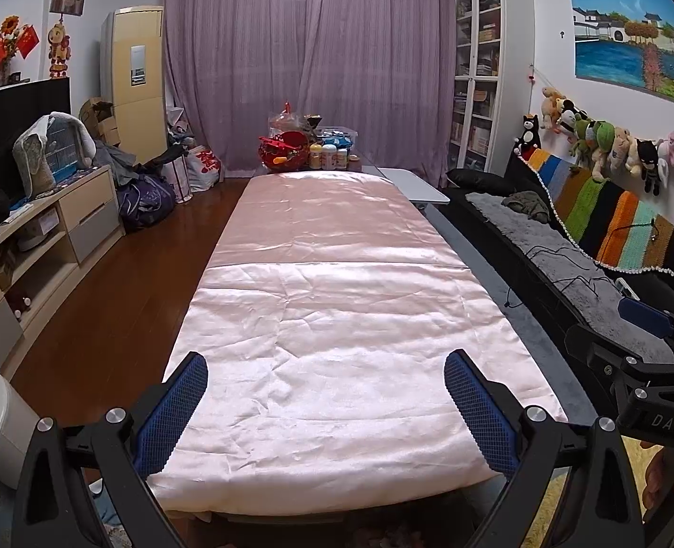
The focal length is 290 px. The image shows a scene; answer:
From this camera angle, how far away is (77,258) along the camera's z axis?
1033 millimetres

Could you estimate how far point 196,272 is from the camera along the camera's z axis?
1.21 metres

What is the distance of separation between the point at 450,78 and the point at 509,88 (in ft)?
2.31

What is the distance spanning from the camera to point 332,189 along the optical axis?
36.41 inches

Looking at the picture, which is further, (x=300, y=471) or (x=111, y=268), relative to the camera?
(x=111, y=268)

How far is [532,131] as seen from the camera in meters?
1.50

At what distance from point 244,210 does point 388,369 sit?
595mm

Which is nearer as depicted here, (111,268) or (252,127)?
(111,268)

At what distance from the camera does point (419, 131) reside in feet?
7.44

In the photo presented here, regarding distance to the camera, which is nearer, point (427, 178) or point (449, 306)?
point (449, 306)

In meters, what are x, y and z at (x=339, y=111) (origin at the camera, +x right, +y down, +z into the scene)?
(0.031, -1.322, 2.126)

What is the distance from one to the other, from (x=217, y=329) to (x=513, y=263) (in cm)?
121.7

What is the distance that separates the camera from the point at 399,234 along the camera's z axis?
67.5cm

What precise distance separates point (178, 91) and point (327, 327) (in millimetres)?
2531

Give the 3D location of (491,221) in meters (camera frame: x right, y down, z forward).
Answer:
(0.785, -0.263, 1.324)

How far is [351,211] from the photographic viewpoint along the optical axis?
77.5 centimetres

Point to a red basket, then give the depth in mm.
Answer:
[282, 148], 1076 mm

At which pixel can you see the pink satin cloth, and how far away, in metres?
(332, 298), 0.475 metres

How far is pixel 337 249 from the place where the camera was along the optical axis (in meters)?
0.60
